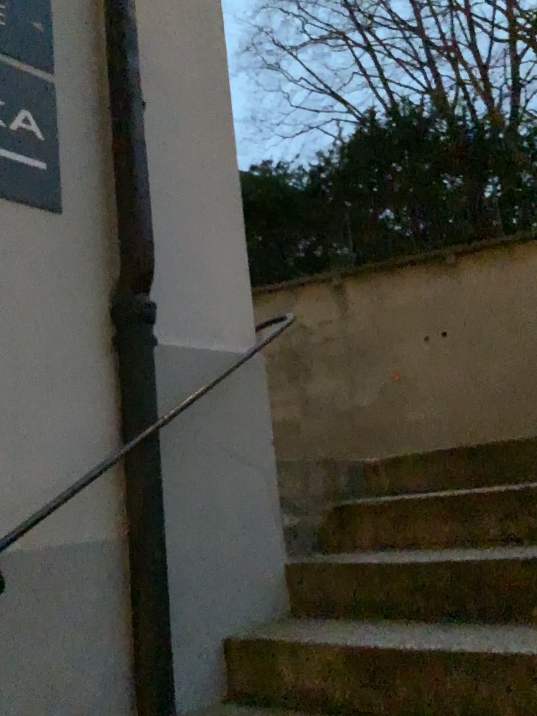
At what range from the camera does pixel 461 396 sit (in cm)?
282

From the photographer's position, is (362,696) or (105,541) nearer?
(362,696)

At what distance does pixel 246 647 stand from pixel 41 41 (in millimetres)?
1859

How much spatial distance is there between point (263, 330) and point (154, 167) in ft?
2.29

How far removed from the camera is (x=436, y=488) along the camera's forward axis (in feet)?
8.91

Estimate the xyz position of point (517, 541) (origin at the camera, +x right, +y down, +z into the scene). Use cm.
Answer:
(73, 54, 223)

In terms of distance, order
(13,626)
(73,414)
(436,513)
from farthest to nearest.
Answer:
(436,513)
(73,414)
(13,626)

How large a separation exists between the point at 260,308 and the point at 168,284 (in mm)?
570

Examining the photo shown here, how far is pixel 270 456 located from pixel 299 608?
500mm

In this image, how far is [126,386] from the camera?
2.18m

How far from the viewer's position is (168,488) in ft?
7.25

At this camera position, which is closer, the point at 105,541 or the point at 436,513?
the point at 105,541

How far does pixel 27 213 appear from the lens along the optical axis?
79.5 inches

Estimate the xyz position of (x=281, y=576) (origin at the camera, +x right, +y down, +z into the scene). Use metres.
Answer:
(0.04, 0.72, 2.49)

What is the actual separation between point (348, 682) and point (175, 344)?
3.54ft

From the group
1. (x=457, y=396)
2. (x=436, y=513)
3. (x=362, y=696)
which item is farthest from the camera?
(x=457, y=396)

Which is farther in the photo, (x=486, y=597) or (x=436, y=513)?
(x=436, y=513)

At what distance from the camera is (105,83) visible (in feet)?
7.76

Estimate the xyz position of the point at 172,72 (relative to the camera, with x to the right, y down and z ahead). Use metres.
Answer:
(-0.34, -1.00, 2.62)

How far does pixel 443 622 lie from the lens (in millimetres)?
2065

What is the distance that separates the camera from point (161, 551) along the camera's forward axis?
2.10 meters

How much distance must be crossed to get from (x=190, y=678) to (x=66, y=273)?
1188 millimetres

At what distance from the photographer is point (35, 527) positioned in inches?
73.2
